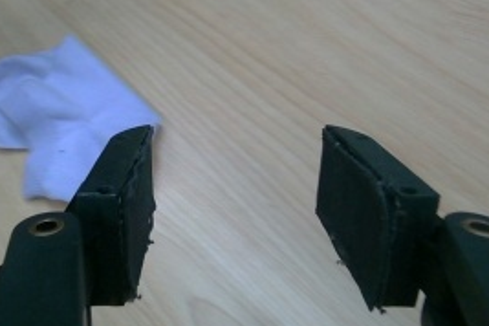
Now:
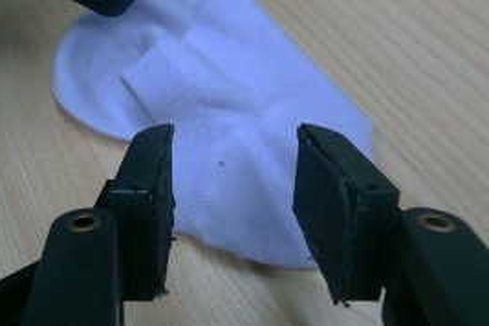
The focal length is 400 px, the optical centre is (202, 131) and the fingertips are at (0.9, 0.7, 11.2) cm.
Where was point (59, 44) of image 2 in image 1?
out of view
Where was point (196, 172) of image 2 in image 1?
[47, 158]
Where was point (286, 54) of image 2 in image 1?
[108, 82]
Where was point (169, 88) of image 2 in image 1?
[28, 111]
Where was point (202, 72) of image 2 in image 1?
[51, 99]
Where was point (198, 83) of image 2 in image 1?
[47, 105]
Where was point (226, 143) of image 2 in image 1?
[66, 140]
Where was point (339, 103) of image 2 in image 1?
[139, 107]
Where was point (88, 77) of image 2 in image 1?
out of view
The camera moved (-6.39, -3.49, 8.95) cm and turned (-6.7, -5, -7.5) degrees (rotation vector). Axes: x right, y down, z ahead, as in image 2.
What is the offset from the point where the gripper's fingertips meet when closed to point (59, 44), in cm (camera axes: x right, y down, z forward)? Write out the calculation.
Match in image 1: out of view, so can't triangulate
Estimated depth ≈ 16.7 cm
Right of the camera = (x - centre x) × depth / focal length = (59 - 202) × 16.7 / 400 = -6.0 cm
Down from the camera = (y - centre y) × depth / focal length = (44 - 131) × 16.7 / 400 = -3.6 cm
Offset = (right, down, depth) - fingertips = (-6.0, -3.6, 16.7) - (0.9, 0.7, 11.2) = (-6.9, -4.3, 5.5) cm
Between the fingers? no
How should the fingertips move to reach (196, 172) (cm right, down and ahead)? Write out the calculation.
Match in image 1: (47, 158)
Lens distortion: small
Corrected for the turn = (47, 158) rotated by (6.7, 5, 7.5) degrees = (87, 93)
Disparity in x = 87 - 196 = -109 px
Pixels from centre = 87 - 202 = -115 px
Depth = (focal length × move right - pixels from centre × move ahead) / disparity = (400 × (-6.39) - (-115) × 8.95) / (-109) = (-2556 - (-1029.25)) / (-109) = -1526.75 / (-109) = 14.0 cm
Right of the camera = (x - centre x) × depth / focal length = (196 - 202) × 14.0 / 400 = -0.2 cm
Down from the camera = (y - centre y) × depth / focal length = (172 - 131) × 14.0 / 400 = 1.4 cm
Offset = (right, down, depth) - fingertips = (-0.2, 1.4, 14.0) - (0.9, 0.7, 11.2) = (-1.1, 0.7, 2.8) cm
Between the fingers? no
